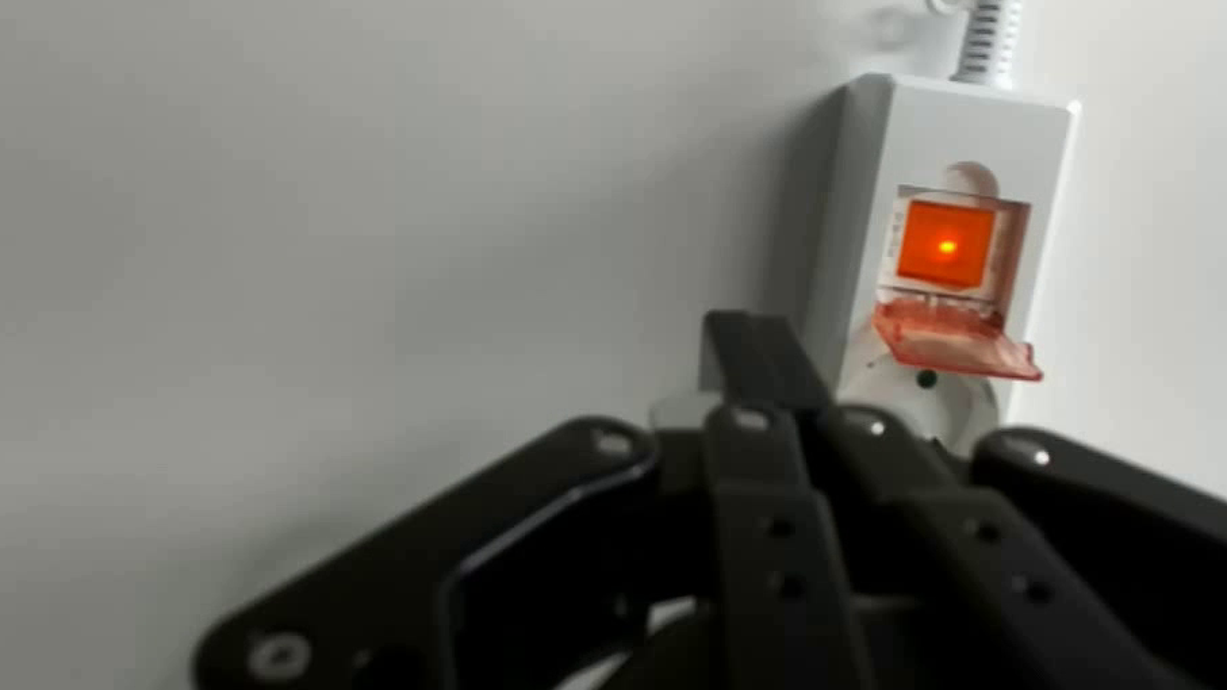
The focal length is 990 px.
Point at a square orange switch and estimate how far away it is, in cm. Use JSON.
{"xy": [950, 232], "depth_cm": 25.1}
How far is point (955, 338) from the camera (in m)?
0.246
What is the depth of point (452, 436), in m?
0.301
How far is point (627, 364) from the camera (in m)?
0.295
